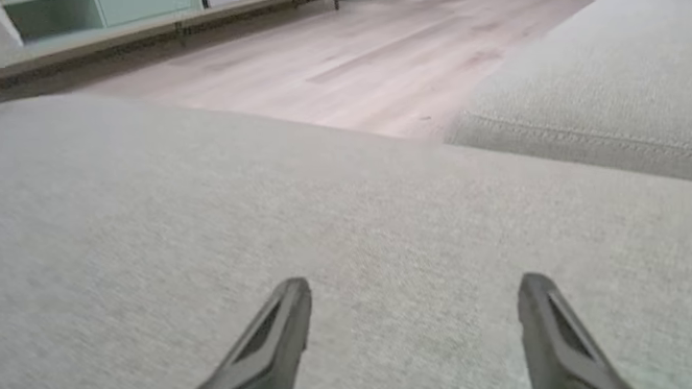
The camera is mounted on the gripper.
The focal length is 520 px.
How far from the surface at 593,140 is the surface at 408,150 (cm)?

19.4 centimetres.

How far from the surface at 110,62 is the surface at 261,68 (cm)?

79.0 centimetres.

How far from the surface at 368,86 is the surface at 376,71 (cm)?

17.7 centimetres.

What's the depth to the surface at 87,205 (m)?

0.271 metres.

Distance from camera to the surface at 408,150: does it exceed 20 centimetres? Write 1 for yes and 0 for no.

1

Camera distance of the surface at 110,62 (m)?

2.433 metres.

